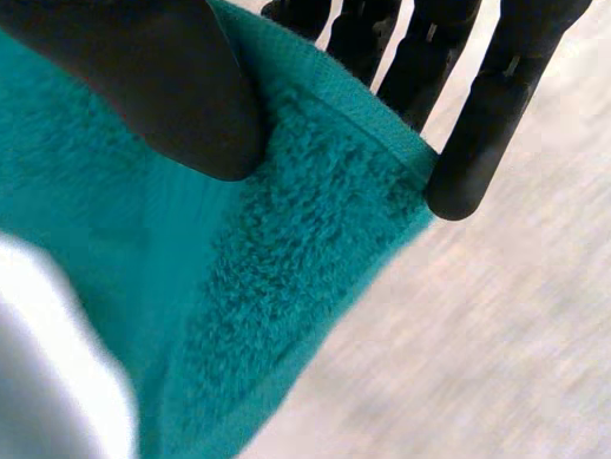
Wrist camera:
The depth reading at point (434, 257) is 53.7 cm.
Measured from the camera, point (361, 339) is 53.5 cm away.
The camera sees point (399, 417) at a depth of 52.2 cm.
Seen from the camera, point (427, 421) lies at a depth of 51.8 cm.
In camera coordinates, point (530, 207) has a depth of 53.2 cm.
